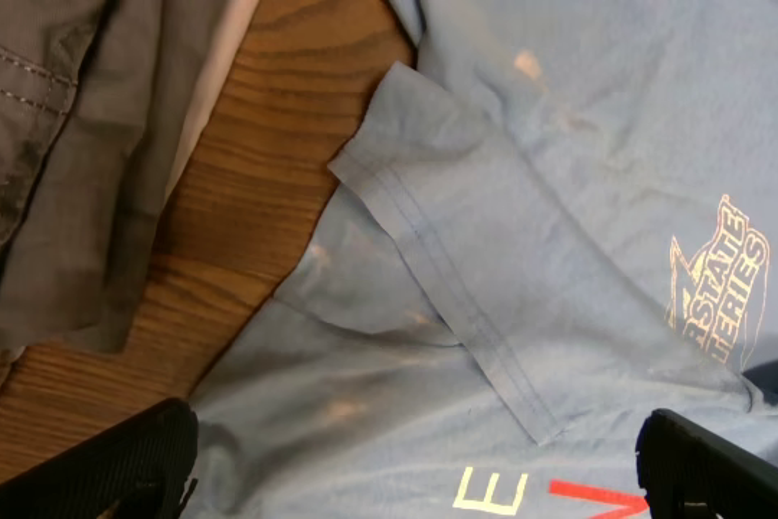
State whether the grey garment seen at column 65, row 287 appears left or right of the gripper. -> left
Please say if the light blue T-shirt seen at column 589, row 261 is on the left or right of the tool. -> right
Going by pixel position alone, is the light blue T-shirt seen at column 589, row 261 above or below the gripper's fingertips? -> above
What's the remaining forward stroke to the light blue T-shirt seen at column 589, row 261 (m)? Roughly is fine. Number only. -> 0.13
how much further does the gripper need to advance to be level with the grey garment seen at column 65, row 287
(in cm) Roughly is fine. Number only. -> 4
